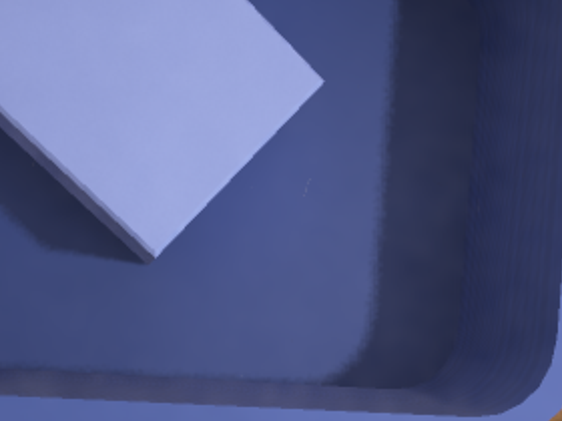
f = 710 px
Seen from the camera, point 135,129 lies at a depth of 142 millimetres.
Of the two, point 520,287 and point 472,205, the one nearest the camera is point 520,287.
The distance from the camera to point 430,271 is 192 millimetres.
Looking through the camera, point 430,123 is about 197 millimetres away.
